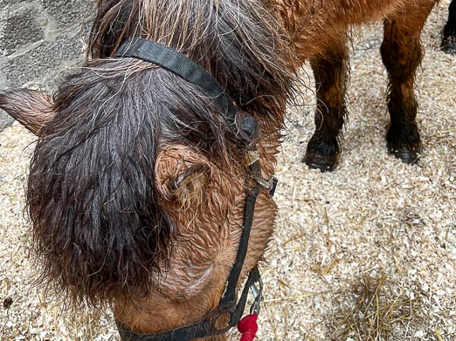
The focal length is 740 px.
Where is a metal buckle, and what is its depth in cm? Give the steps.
Position in the image: (257, 296)
Opposite edges: (255, 312), (259, 276)
Size in the image = sqrt((259 - 255)^2 + (312 - 276)^2) = 36 px
True size ≈ 5.5 cm
Distance = focal length * true size / size in the image = 740 * 5.5 / 36 = 113.1 cm
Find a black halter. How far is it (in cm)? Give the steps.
Position in the image: (253, 167)
Opposite edges: (198, 64), (214, 334)
Size in the image = sqrt((214 - 198)^2 + (334 - 64)^2) = 270 px
True size ≈ 34.0 cm
Distance = focal length * true size / size in the image = 740 * 34.0 / 270 = 93.2 cm
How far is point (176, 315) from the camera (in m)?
0.925
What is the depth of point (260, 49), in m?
0.934
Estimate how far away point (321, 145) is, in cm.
156.2
